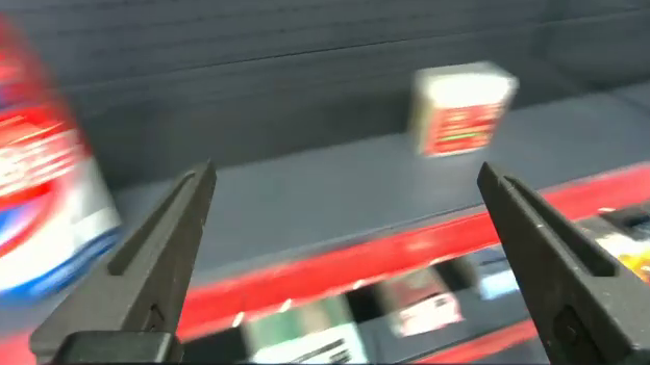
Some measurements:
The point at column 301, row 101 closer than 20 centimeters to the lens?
No
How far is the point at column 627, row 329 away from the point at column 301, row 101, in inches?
19.2 inches
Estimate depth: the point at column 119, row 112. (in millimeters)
489 millimeters
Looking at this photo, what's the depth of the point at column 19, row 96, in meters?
0.228 meters
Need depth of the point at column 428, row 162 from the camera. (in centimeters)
40.3 centimeters
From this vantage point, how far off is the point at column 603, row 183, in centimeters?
37.1 centimeters
